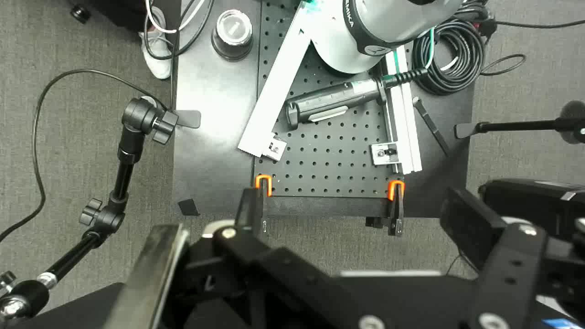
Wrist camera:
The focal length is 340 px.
<question>Looking at this photo, would you say the surface at (53, 157) is nearer to the camera than the surface at (27, 303)?</question>
<answer>No</answer>
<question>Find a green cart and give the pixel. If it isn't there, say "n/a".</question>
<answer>n/a</answer>
<question>What's the camera's distance to the clamp @ (397, 212) in mm? If it isn't there, say "n/a".</question>
<answer>About 679 mm</answer>
